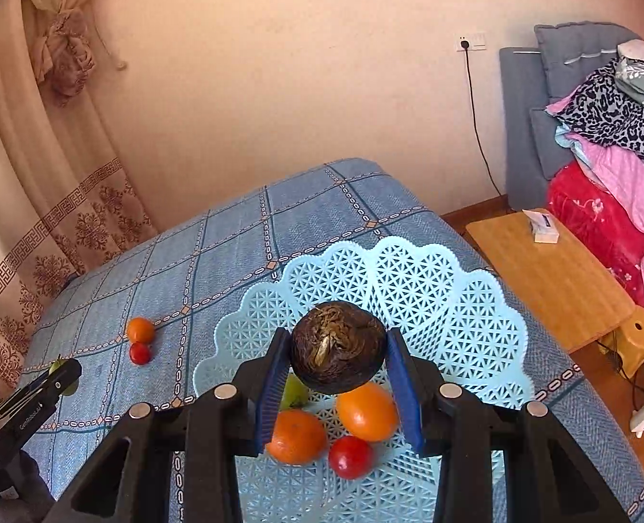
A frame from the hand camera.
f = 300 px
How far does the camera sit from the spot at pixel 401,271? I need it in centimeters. 22.5 cm.
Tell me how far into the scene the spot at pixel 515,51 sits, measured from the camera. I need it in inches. 33.1 in.
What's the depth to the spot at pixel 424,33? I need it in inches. 34.2 in.
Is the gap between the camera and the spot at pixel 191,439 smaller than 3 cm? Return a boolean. False
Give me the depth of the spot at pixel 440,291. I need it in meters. 0.202 m.
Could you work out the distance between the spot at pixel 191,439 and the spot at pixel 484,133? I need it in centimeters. 151.2 cm.
